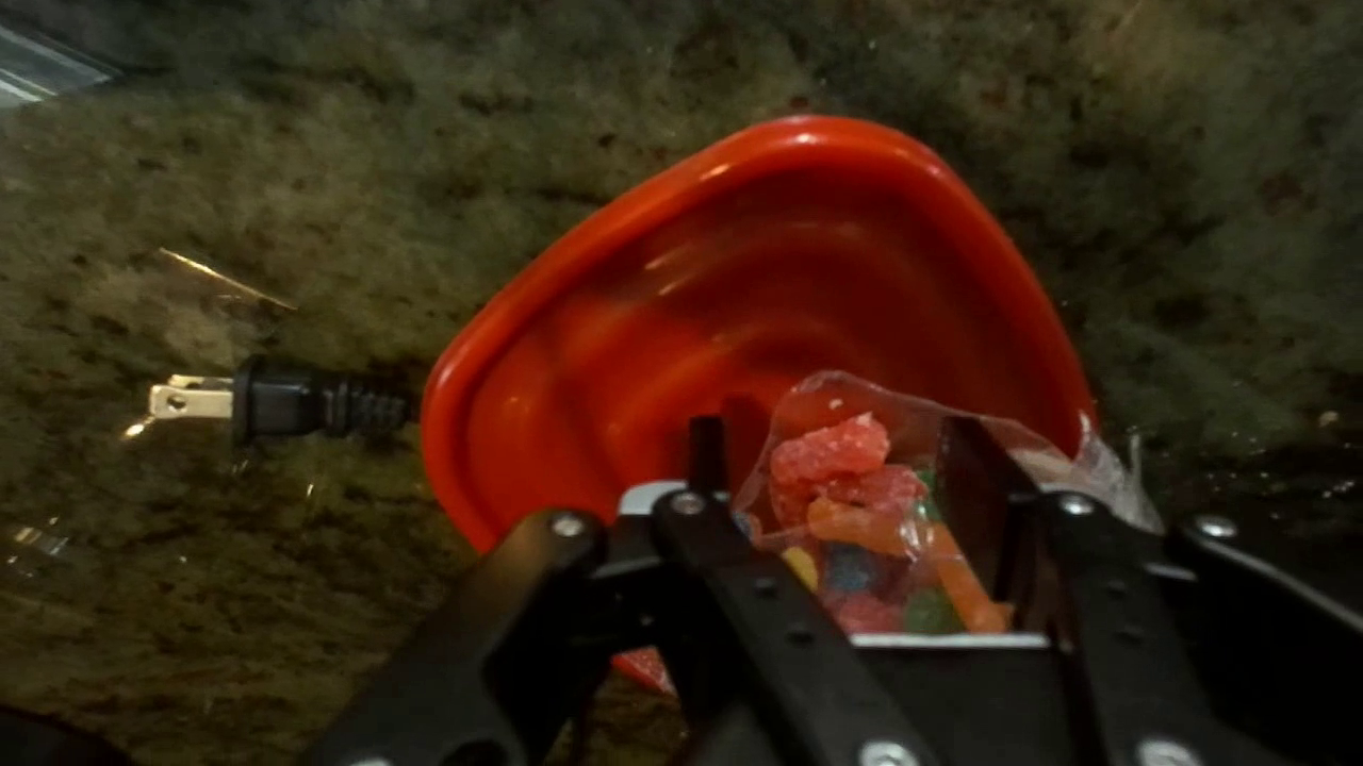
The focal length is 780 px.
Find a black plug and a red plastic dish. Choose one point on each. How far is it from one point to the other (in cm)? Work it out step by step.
Black plug: pixel (281, 400), depth ≈ 18.1 cm
Red plastic dish: pixel (806, 253), depth ≈ 17.6 cm
Gap across the image ≈ 12.5 cm
Depth gap = 18.1 - 17.6 = 0.5 cm
Distance = sqrt(gap across the image^2 + depth gap^2) = sqrt(12.5^2 + 0.5^2) = 12.5 cm
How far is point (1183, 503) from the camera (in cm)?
22.4
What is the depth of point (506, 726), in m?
0.08
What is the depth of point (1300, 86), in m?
0.17
